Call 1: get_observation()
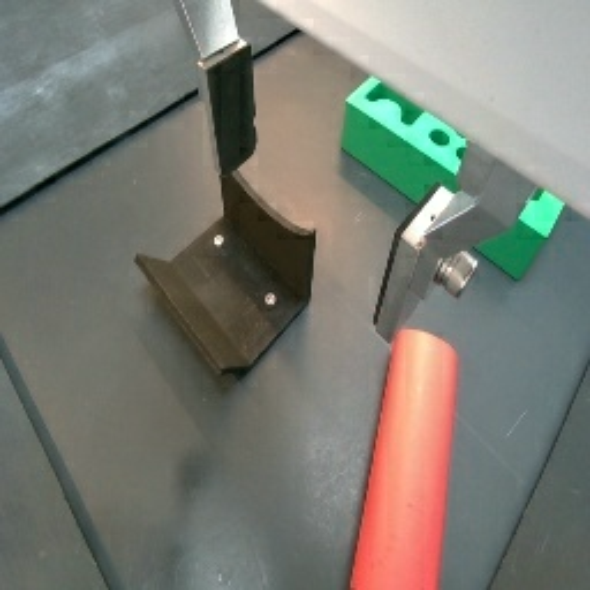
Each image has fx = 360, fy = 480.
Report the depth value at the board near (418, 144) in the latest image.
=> 0.375m
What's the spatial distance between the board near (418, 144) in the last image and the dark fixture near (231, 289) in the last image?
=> 0.224m
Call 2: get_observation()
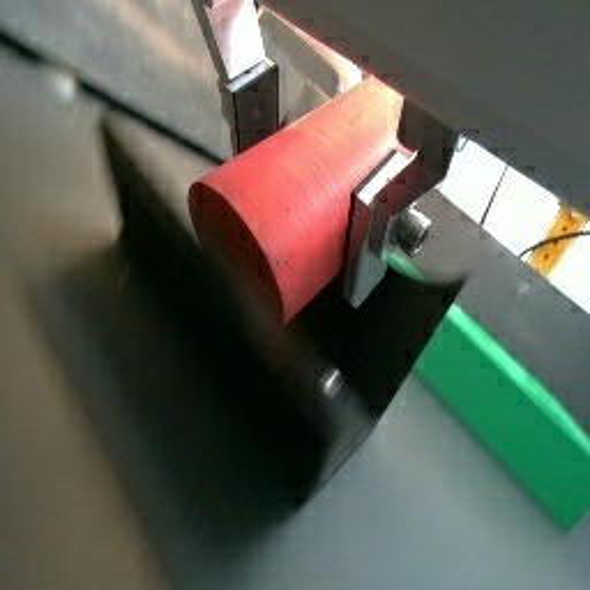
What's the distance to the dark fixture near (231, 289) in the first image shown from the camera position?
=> 0.341m
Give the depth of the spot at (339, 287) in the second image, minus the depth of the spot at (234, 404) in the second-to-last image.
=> -0.110m
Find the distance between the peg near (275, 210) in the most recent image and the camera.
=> 0.104m
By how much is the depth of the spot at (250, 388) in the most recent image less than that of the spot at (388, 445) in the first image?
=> 0.138m
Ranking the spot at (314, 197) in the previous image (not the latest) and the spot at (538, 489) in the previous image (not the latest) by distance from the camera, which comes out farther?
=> the spot at (314, 197) in the previous image (not the latest)
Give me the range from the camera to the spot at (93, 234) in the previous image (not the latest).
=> 0.377m
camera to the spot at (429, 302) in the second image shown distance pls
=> 0.168m
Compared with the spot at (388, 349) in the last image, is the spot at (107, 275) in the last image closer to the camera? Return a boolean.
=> true
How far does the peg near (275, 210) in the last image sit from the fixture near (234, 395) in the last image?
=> 0.054m
